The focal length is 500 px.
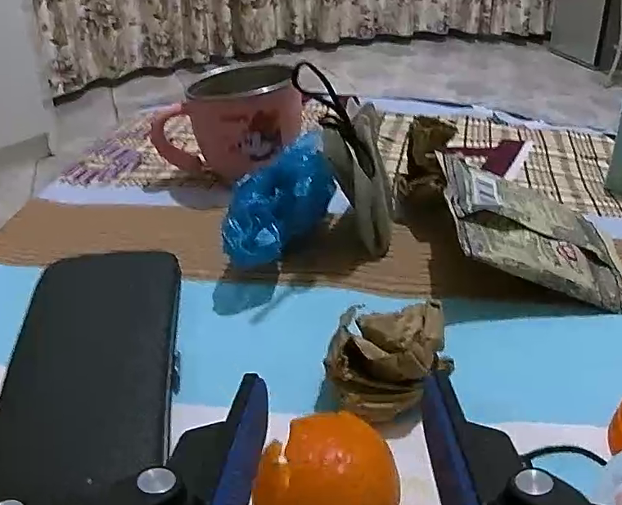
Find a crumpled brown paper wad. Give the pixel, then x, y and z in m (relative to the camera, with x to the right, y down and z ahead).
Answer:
(382, 357), at (0.026, 0.039, 0.182)

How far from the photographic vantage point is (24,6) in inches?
49.51

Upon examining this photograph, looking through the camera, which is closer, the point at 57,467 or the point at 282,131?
the point at 57,467

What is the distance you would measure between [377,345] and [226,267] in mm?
119

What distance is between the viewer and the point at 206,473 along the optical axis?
82 millimetres

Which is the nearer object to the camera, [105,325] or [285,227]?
[105,325]

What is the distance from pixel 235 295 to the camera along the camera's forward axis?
0.259 metres

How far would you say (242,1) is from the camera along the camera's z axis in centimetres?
207.5

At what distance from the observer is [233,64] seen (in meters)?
2.227

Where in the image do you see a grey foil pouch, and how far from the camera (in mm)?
(536, 234), 257 mm

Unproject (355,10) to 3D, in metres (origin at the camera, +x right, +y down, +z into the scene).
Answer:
(0.210, -1.225, 2.344)

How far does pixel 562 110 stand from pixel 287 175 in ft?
6.303

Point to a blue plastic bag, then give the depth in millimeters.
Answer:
(274,206), 258 millimeters

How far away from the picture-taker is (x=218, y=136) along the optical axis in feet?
1.050

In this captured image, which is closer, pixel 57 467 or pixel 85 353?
pixel 57 467

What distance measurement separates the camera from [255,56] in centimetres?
228.4

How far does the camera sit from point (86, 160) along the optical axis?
39.0 cm

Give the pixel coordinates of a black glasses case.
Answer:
(90, 373)

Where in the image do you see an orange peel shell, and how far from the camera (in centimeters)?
(325, 485), 12.7 centimeters

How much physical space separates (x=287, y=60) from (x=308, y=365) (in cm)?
223.7

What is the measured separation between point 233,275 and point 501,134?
28.0 centimetres

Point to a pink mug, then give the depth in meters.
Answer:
(233, 124), 0.312 meters

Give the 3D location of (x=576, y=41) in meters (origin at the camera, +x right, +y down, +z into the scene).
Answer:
(1.500, -1.229, 2.433)
